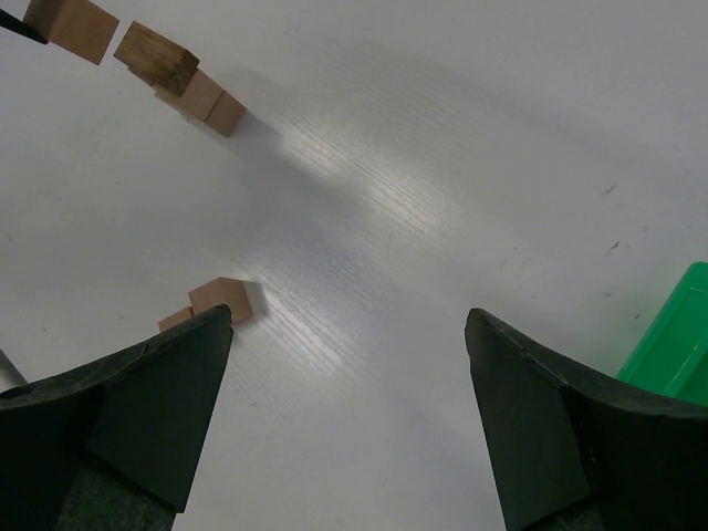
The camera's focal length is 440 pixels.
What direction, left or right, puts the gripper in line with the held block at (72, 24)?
Left.

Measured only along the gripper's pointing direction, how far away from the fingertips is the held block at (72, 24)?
Looks like 17.1 centimetres.

